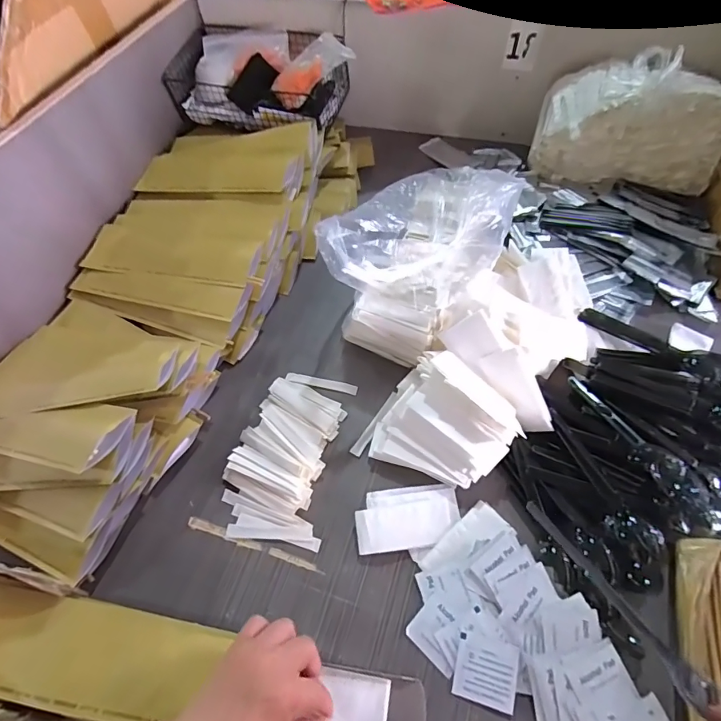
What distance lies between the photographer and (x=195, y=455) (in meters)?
0.50

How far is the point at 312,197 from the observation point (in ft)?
2.23

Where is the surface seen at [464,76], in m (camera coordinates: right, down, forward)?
(0.172, -0.467, 0.712)

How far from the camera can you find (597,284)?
58.4 cm

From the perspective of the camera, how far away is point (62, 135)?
1.741 feet

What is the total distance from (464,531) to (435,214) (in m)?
0.38

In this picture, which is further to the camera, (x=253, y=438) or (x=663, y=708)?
(x=253, y=438)

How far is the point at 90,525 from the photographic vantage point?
411 millimetres

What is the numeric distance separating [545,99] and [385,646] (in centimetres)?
77.7

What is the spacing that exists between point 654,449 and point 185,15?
0.92 m

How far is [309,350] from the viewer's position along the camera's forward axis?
0.57 meters

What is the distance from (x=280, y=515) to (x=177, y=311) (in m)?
0.29

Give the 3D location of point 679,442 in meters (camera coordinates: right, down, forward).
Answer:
(0.333, 0.085, 0.450)

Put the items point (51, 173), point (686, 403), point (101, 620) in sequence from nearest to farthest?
point (101, 620) < point (686, 403) < point (51, 173)

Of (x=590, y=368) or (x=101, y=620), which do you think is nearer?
(x=101, y=620)

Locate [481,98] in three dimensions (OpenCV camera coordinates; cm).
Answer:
(20.5, -44.3, 73.1)

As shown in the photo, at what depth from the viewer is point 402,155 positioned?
2.627 ft

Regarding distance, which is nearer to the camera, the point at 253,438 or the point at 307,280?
the point at 253,438

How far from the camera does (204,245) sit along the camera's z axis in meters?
0.60

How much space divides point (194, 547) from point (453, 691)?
27.6cm

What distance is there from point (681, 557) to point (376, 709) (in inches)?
11.84

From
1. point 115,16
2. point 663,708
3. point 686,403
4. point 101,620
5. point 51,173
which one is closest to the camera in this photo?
point 663,708

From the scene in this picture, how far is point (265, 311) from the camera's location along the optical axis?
583 millimetres
